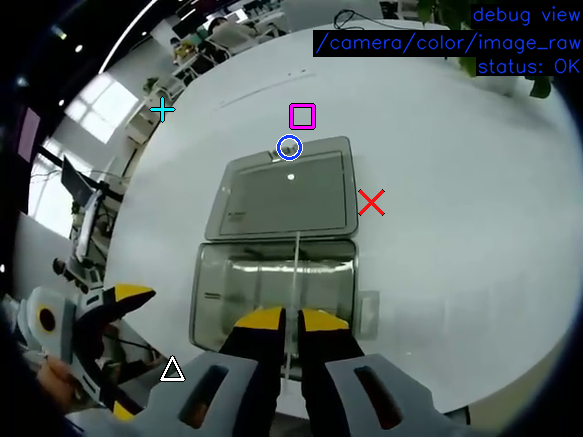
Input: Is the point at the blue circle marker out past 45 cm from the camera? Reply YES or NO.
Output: NO.
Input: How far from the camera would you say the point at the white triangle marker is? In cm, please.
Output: 20.0 cm.
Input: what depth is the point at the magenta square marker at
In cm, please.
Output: 27.9 cm.
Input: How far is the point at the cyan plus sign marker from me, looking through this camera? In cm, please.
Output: 260.7 cm.
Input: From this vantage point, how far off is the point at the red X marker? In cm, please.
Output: 19.0 cm.
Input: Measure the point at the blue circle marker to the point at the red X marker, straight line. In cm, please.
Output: 11.4 cm.
